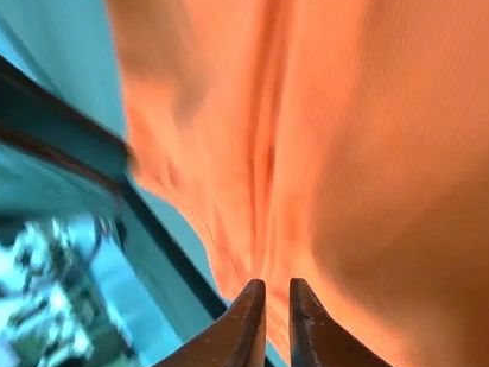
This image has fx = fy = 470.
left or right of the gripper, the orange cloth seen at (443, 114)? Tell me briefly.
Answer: Right, no doubt.
